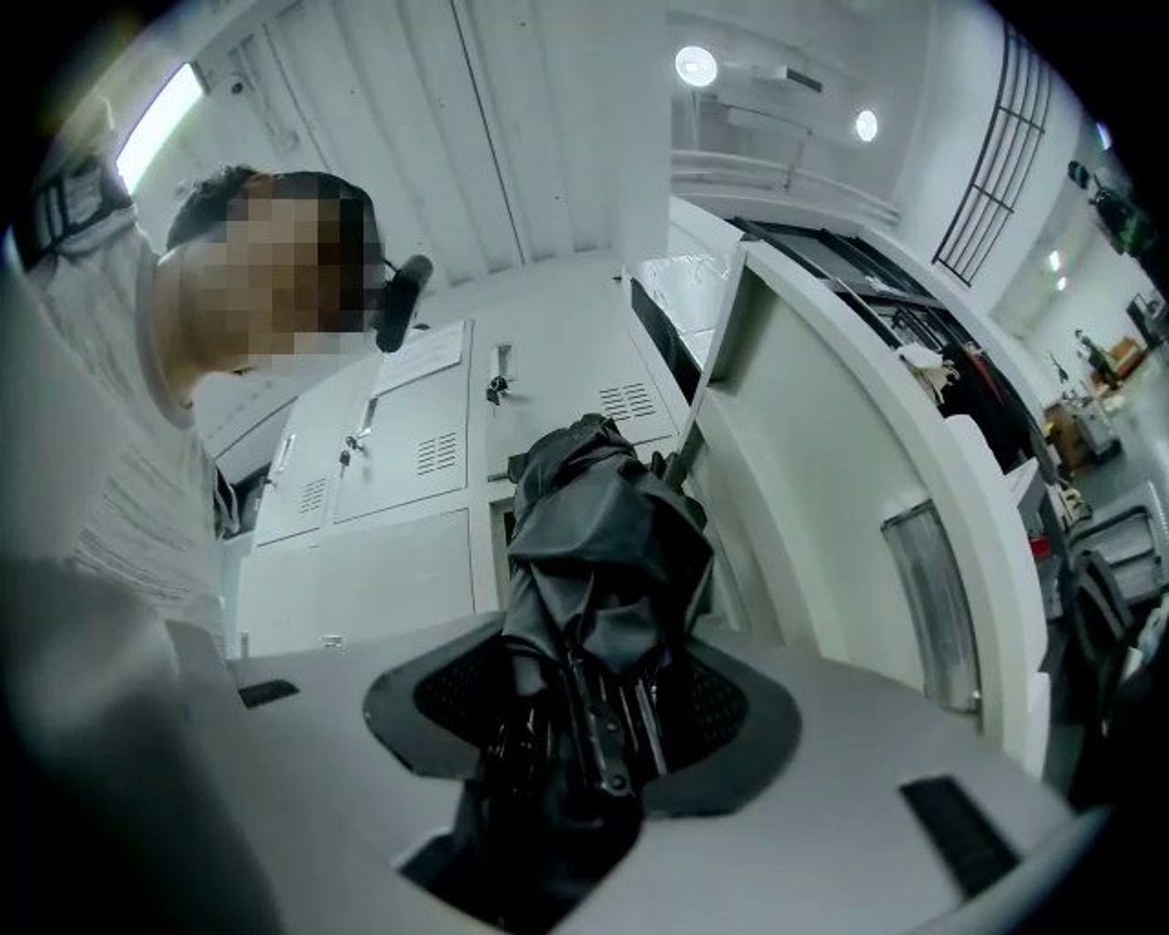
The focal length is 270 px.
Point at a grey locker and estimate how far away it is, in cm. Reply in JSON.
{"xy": [567, 358], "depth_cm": 43.5}
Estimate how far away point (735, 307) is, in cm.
14.5
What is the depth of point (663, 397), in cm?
38.2
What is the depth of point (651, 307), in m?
0.537
